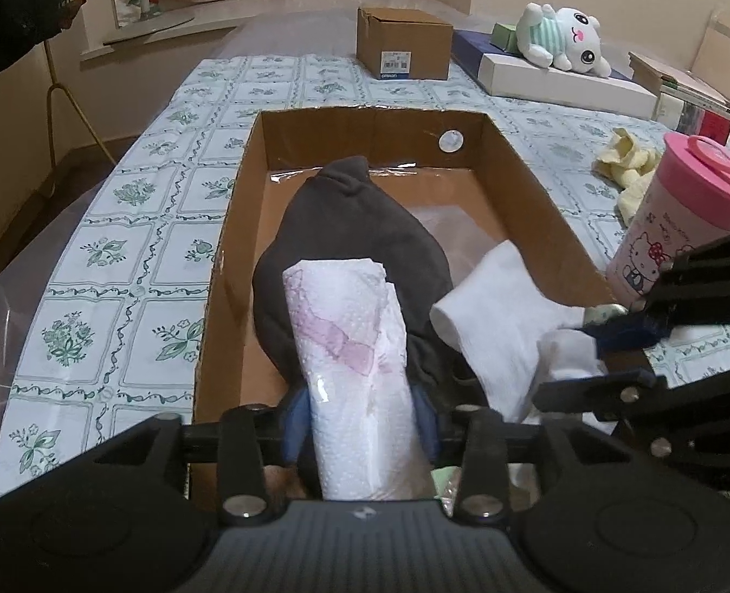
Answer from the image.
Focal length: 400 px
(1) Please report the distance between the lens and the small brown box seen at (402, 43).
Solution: The distance between the camera and the small brown box seen at (402, 43) comes out to 544 millimetres.
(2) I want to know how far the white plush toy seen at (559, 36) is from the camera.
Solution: In camera coordinates, the white plush toy seen at (559, 36) has a depth of 509 millimetres.
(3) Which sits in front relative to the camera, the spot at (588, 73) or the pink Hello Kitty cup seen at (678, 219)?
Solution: Between the spot at (588, 73) and the pink Hello Kitty cup seen at (678, 219), the lens is nearest to the pink Hello Kitty cup seen at (678, 219).
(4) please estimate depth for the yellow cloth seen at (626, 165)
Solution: Seen from the camera, the yellow cloth seen at (626, 165) lies at a depth of 383 millimetres.
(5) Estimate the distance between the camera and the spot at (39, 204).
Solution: From the lens, the spot at (39, 204) is about 1131 millimetres away.
